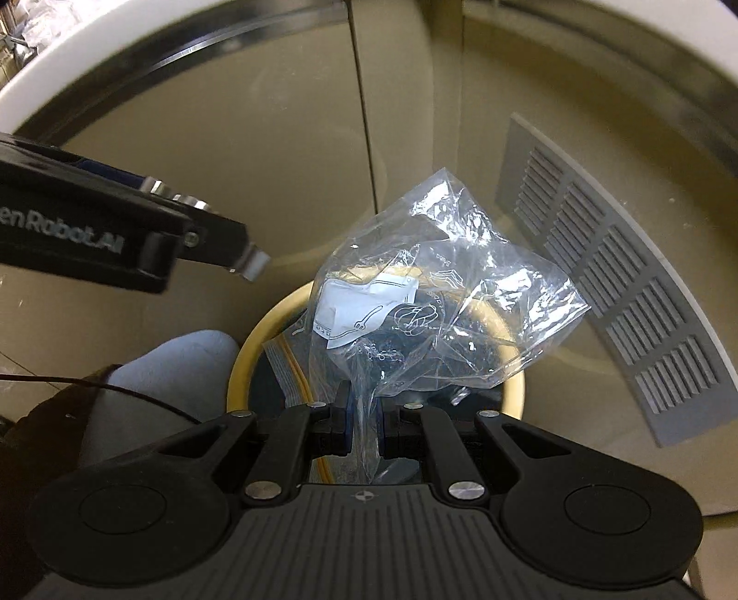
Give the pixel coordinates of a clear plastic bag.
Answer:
(443, 296)

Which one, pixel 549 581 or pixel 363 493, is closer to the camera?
pixel 549 581

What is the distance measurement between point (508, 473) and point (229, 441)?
6.4cm

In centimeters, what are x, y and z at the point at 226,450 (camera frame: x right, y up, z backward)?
(-3.3, -3.1, -6.9)

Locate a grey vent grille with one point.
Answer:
(614, 296)

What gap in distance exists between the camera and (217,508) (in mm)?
48

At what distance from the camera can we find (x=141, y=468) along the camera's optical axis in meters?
0.054

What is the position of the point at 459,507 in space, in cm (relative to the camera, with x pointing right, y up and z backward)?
(1.6, -3.5, -5.4)

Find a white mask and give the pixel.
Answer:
(355, 314)

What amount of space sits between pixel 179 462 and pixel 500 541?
0.207ft

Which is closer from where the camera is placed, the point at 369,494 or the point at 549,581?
the point at 549,581

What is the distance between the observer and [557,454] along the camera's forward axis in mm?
69

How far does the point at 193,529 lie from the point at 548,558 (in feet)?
0.181

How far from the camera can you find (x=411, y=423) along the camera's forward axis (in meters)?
0.097

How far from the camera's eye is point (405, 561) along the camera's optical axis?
1.60 inches

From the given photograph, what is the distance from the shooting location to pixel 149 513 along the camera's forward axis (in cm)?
4.3

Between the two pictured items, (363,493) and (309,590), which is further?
(363,493)

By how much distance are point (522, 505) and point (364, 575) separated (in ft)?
0.098

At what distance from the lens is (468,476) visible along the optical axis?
0.062 meters

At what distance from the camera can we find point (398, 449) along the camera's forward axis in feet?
0.296
